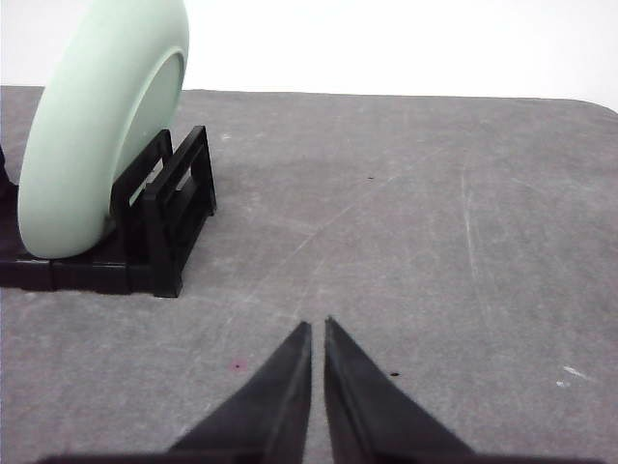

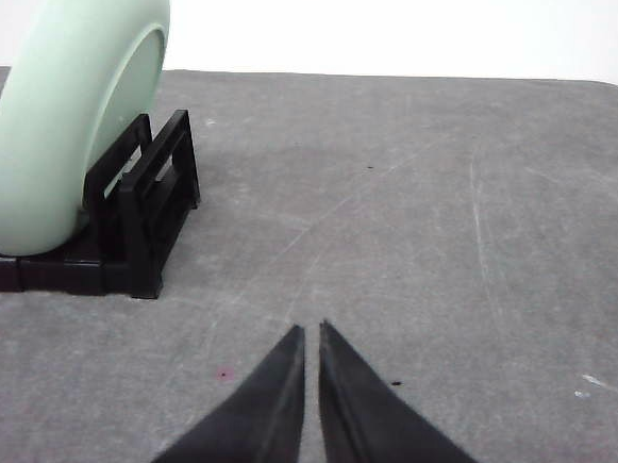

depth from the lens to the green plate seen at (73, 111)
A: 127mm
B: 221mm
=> B
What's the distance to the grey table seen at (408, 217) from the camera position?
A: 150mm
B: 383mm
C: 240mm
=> B
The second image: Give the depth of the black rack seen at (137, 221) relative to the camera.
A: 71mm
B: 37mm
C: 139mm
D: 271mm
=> D
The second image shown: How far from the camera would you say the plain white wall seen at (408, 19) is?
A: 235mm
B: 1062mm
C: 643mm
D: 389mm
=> C
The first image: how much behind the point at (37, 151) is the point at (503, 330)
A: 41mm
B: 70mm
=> B
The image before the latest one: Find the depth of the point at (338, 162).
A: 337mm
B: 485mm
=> B
